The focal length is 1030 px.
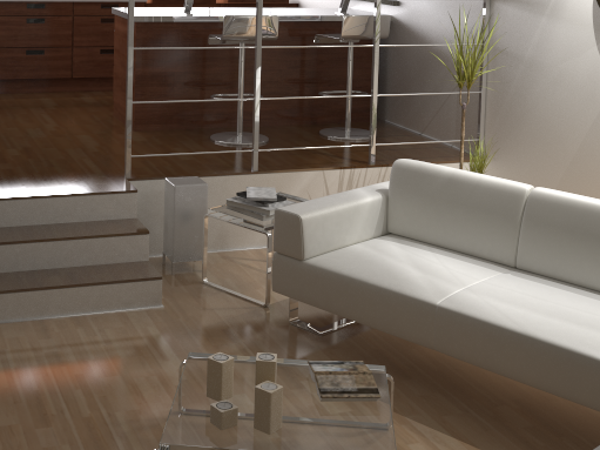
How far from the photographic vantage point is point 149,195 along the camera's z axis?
18.9 feet

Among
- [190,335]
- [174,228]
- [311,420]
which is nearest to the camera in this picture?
[311,420]

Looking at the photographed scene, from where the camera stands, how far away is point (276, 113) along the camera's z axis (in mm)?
7339

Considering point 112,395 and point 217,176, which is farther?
point 217,176

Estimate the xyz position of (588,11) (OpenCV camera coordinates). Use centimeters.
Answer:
(155, -114, 552)

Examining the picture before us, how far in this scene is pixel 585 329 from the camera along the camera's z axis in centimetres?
406

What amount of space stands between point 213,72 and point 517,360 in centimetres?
363

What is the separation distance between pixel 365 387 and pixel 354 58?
4120 millimetres

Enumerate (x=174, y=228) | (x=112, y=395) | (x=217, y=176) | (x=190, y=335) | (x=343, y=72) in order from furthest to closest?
(x=343, y=72) → (x=217, y=176) → (x=174, y=228) → (x=190, y=335) → (x=112, y=395)

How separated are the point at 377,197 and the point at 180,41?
243 centimetres

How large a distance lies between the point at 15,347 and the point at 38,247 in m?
0.63

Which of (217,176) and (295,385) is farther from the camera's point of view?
(217,176)

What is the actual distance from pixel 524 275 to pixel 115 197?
2.11 metres

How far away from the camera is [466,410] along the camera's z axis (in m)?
4.30

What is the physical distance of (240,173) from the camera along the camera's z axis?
595 centimetres

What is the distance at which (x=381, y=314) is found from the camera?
4.47 metres

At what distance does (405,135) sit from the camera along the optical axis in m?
7.21

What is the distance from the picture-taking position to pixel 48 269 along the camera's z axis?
5123 mm

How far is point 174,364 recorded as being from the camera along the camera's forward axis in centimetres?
453

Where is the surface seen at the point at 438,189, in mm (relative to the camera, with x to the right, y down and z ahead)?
(646, -172, 4951)

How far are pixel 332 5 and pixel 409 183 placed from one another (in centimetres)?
367

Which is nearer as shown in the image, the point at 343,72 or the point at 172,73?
the point at 172,73

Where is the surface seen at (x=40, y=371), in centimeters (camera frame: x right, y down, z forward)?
(-107, 59, 439)
